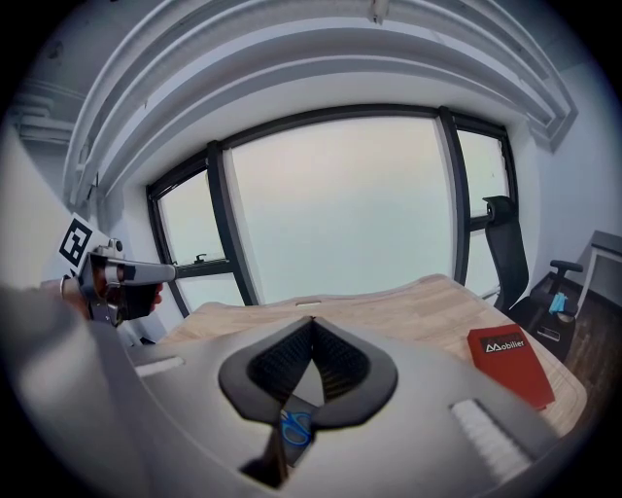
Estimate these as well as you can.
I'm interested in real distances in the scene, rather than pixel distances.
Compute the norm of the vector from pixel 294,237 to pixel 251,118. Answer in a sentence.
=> The 3D distance between pixel 294,237 and pixel 251,118 comes to 32.2 inches.
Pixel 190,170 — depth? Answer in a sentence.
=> In this image, the depth of pixel 190,170 is roughly 33.9 inches.
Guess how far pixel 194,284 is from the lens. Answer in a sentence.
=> From where the picture was taken, pixel 194,284 is about 44.1 inches away.
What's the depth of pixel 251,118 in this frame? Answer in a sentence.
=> Relative to the camera, pixel 251,118 sits at a depth of 26.6 inches.
